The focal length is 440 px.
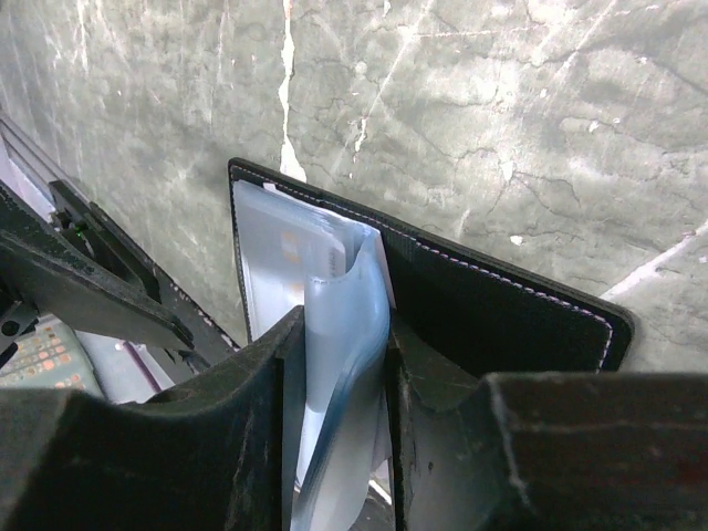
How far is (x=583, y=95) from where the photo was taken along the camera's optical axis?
0.088 metres

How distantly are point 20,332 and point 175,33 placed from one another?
137mm

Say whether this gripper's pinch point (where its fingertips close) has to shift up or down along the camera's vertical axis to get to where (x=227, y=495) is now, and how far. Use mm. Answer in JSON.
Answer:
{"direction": "down", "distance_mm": 17}

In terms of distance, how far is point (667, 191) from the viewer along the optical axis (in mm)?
84

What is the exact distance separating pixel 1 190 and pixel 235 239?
3.63 inches

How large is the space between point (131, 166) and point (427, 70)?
237 mm

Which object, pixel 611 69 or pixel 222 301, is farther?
pixel 222 301

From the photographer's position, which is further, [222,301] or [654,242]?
[222,301]

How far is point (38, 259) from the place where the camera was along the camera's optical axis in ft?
0.428

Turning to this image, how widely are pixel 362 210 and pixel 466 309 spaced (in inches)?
1.80

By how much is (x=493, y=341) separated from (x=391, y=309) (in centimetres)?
3.4

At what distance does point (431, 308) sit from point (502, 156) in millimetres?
49

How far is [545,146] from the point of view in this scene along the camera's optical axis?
9.6 cm

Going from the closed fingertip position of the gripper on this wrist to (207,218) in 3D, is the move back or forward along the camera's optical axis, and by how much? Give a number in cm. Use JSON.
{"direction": "forward", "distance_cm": 7.8}

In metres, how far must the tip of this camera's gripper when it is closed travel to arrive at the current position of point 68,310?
0.100

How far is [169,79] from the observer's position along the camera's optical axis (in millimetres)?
202

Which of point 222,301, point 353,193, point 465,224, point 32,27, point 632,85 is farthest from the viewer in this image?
point 32,27

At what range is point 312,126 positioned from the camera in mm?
147

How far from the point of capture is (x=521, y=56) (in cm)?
9.3

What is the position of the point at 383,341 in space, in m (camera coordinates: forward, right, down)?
(0.117, 0.006, 0.021)

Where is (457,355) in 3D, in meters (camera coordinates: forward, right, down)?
(0.131, 0.029, 0.028)

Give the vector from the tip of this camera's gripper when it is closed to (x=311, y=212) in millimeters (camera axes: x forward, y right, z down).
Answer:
(1, -14, -34)

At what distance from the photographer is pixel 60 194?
1.309 feet

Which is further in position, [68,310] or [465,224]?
[68,310]

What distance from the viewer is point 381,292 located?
12.9cm

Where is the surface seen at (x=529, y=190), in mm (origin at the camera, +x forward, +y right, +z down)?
(103, 40, -17)

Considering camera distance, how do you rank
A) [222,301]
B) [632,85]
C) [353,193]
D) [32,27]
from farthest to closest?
[32,27], [222,301], [353,193], [632,85]
